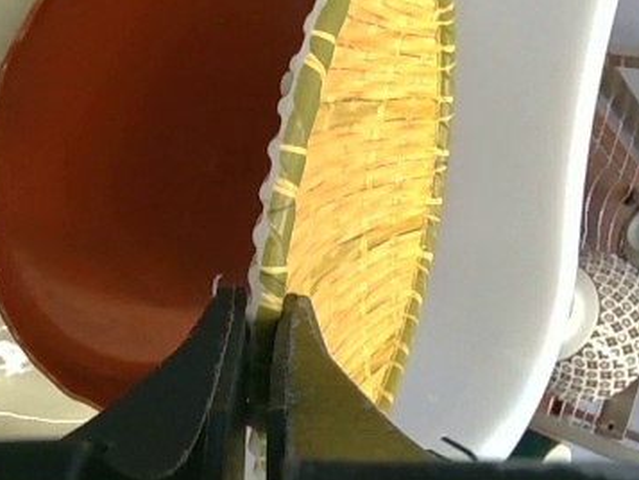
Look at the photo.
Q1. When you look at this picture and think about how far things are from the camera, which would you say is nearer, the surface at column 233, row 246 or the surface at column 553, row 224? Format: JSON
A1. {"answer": "surface at column 233, row 246"}

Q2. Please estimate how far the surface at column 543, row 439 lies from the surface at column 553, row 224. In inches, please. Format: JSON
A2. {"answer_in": 8.8}

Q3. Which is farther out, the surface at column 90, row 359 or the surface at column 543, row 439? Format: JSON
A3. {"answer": "surface at column 543, row 439"}

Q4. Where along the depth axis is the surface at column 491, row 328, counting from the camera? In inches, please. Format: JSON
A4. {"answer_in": 13.3}

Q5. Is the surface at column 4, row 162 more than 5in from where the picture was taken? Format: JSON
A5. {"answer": true}

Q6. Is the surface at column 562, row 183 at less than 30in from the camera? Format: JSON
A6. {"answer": true}

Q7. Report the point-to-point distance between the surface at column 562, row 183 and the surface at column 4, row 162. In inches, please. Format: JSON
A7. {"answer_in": 9.6}

